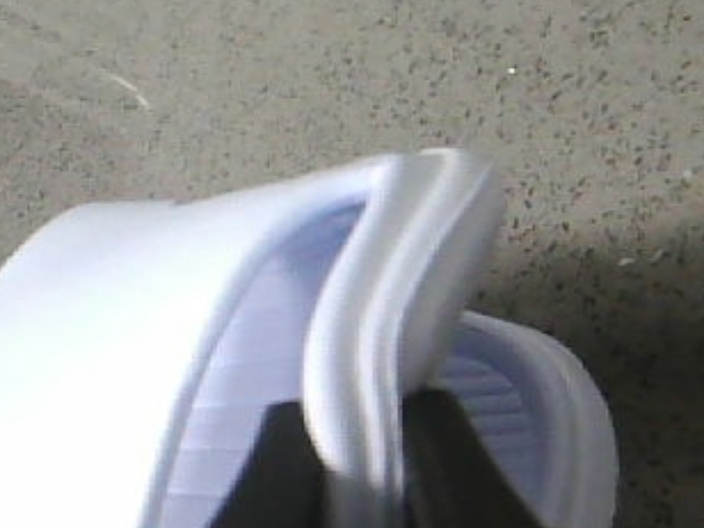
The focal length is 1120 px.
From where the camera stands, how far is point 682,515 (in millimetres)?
247

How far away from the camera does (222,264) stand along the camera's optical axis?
0.140 meters

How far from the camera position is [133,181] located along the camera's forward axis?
0.474 metres

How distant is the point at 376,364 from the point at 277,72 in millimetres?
328

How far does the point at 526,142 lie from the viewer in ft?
1.043

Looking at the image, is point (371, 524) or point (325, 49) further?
point (325, 49)

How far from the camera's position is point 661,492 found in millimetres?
252

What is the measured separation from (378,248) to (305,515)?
1.39 inches

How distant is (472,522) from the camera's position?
8.8cm

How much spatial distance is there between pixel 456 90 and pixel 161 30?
20.5cm

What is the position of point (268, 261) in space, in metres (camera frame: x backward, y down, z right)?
(-0.138, 0.000, -0.010)

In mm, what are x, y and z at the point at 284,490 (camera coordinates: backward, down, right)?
(-95, 19, -6)

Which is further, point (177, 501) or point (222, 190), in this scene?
point (222, 190)

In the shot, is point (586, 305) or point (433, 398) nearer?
point (433, 398)

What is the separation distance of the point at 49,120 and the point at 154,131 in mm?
106

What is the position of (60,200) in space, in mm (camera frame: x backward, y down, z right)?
(-517, -30, -134)

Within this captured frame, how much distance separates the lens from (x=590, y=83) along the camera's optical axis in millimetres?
308

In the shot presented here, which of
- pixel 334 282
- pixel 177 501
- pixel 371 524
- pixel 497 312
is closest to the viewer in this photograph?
pixel 371 524

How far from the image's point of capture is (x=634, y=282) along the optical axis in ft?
0.904

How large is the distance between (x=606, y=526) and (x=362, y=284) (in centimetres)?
8.6

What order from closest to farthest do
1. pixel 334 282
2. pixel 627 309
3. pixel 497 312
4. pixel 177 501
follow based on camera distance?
pixel 334 282
pixel 177 501
pixel 627 309
pixel 497 312

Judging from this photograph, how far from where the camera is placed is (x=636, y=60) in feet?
0.981

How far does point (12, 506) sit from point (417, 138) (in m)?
0.228
